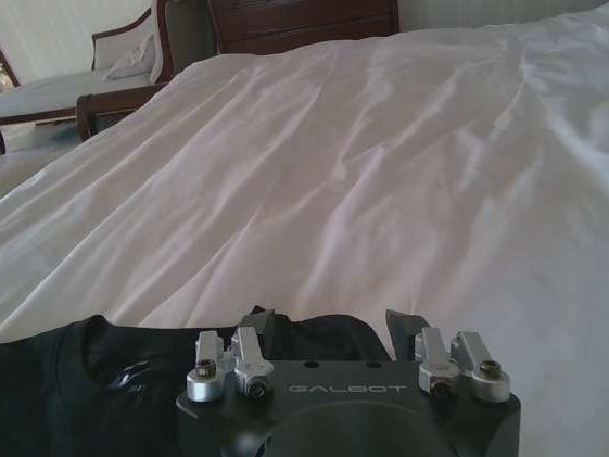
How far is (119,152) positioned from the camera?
0.72 m

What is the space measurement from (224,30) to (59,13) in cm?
150.6

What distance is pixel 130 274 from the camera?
1.388ft

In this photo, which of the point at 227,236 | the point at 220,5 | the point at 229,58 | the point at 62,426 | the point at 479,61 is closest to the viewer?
the point at 62,426

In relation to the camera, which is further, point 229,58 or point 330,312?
point 229,58

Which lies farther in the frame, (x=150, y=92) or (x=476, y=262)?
(x=150, y=92)

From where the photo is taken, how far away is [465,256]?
0.34 metres

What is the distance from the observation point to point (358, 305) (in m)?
0.33

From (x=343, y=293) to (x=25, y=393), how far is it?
252mm

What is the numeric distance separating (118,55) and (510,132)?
3221mm

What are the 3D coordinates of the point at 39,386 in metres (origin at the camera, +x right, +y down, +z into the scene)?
(-0.202, 0.121, 0.325)

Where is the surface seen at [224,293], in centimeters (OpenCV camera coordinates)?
(-6.8, 5.6, 36.2)

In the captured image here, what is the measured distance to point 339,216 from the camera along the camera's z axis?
1.412 ft

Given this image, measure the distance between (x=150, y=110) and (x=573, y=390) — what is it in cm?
89.1

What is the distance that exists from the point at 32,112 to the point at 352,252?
3188mm

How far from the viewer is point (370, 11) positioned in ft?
7.73

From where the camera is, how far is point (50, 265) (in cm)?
46.9

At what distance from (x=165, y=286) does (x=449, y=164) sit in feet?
1.09

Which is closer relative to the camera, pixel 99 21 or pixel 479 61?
pixel 479 61

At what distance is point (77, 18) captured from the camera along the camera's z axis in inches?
123.83

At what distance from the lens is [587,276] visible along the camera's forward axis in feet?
1.02

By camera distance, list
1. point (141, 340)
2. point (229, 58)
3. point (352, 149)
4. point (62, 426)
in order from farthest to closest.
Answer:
1. point (229, 58)
2. point (352, 149)
3. point (141, 340)
4. point (62, 426)

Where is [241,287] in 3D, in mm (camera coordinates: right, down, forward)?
(-54, 51, 368)
